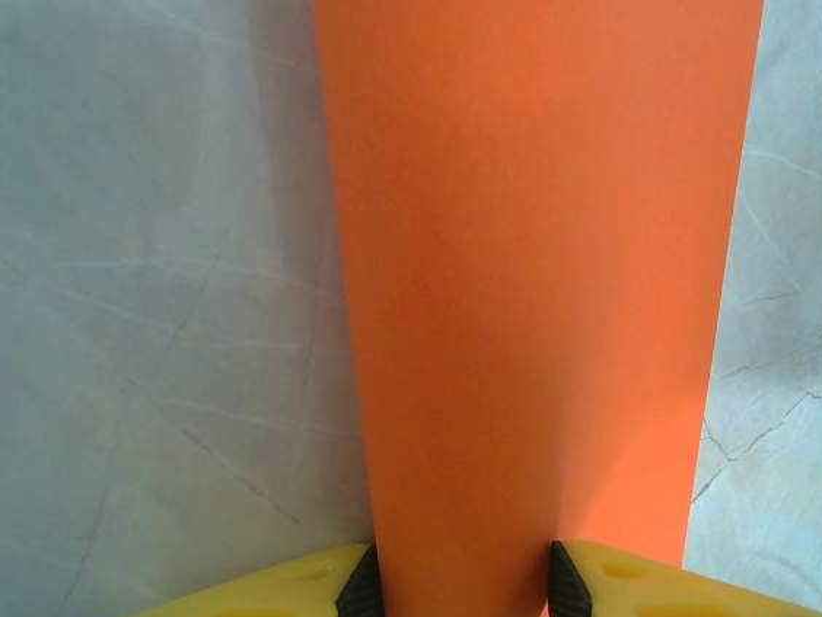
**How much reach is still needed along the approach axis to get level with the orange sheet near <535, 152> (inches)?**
0.4 in

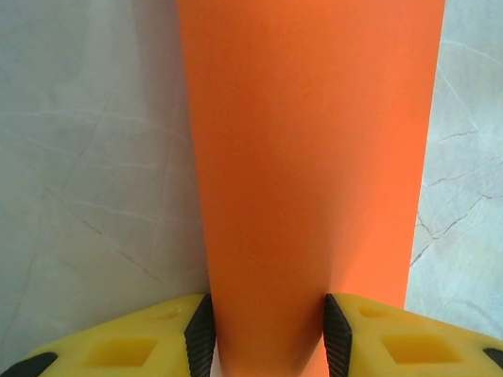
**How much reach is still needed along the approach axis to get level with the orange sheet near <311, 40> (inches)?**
0.3 in

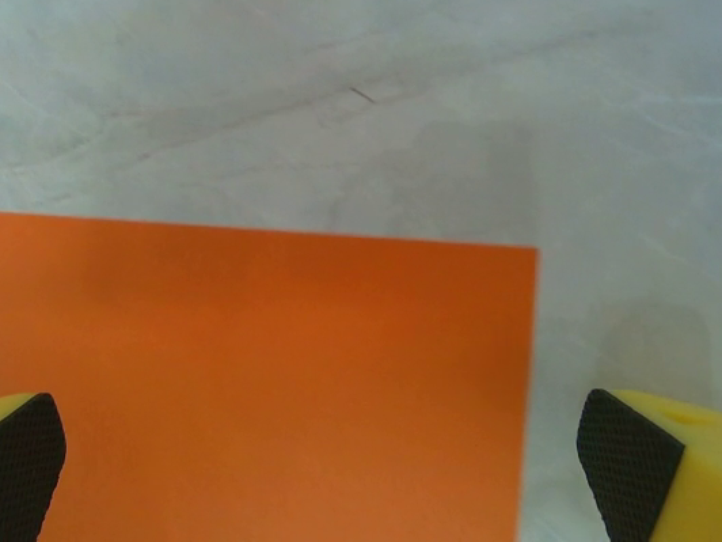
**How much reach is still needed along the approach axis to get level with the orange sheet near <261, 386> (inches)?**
0.7 in

